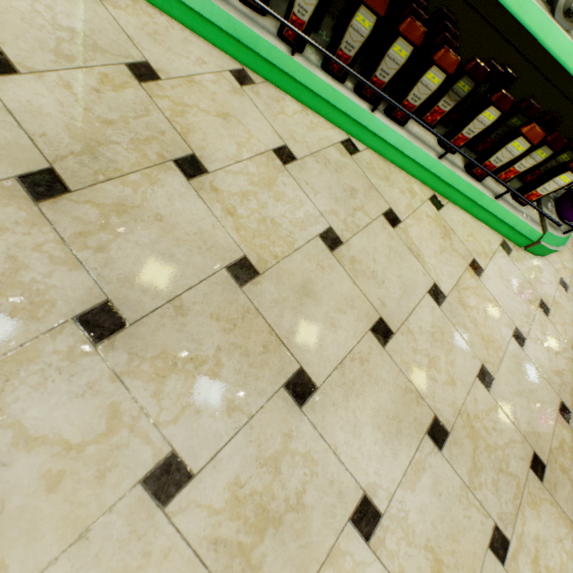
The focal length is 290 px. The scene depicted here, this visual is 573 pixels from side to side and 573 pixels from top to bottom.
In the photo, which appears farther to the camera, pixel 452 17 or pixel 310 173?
pixel 452 17

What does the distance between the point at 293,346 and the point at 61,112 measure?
1074 mm

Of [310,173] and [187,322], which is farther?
[310,173]

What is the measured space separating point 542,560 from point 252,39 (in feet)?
8.12

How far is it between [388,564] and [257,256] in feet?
3.49

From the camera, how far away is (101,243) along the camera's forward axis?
0.84m

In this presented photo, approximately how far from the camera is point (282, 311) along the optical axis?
3.34ft

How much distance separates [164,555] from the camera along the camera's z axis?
26.4 inches

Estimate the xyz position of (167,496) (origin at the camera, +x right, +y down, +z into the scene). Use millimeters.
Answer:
(-294, 520, 709)

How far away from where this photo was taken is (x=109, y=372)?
0.74 meters

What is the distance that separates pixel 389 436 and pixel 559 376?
52.1 inches

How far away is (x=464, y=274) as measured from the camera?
1.57 m

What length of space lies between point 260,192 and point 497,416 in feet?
4.76

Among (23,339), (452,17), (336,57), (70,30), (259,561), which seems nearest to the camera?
(23,339)

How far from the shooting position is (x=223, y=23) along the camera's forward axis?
1236mm

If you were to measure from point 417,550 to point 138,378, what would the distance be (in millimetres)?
1042

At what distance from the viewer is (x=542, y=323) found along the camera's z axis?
175 cm

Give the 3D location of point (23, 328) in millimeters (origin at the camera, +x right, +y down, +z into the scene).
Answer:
(-643, 102, 701)

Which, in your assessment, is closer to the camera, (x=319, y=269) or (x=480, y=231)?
(x=319, y=269)

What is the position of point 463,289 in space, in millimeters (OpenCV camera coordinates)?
(939, 17, 1521)

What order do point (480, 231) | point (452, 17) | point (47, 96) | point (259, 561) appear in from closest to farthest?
point (259, 561) → point (47, 96) → point (452, 17) → point (480, 231)

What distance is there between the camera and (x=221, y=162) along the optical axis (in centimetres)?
113

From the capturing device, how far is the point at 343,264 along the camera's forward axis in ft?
4.00
